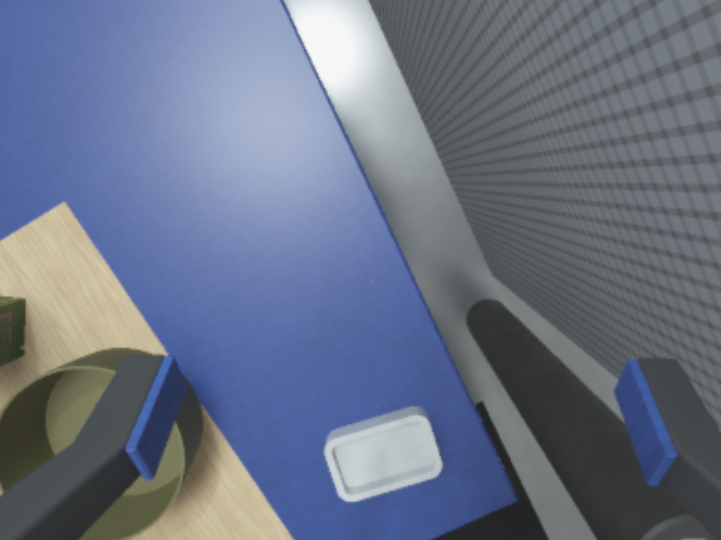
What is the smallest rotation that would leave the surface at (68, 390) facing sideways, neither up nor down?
approx. 90°
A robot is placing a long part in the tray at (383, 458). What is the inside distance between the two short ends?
approx. 7 cm
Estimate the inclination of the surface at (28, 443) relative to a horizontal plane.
approx. 85°
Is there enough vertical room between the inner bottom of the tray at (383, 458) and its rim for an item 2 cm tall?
no
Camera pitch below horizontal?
approx. 80°
